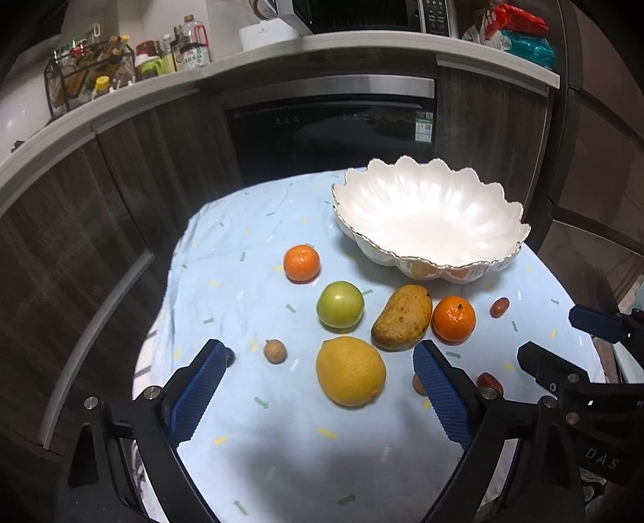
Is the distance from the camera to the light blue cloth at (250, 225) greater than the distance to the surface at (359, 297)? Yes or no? yes
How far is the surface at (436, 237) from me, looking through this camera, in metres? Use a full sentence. The z-distance from the camera to the surface at (436, 237) is 0.331 m.
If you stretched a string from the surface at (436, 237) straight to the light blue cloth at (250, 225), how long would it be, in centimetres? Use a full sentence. The 3D distance between the surface at (436, 237) and the light blue cloth at (250, 225) comes to 30.0 cm.
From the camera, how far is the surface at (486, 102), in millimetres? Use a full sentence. In camera coordinates, the surface at (486, 102) has a depth of 381 mm.
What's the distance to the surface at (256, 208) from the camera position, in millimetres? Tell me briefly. The surface at (256, 208) sits 444 mm from the camera.
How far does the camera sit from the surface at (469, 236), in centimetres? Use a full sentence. Along the camera's viewing axis, the surface at (469, 236) is 32.2 cm out.
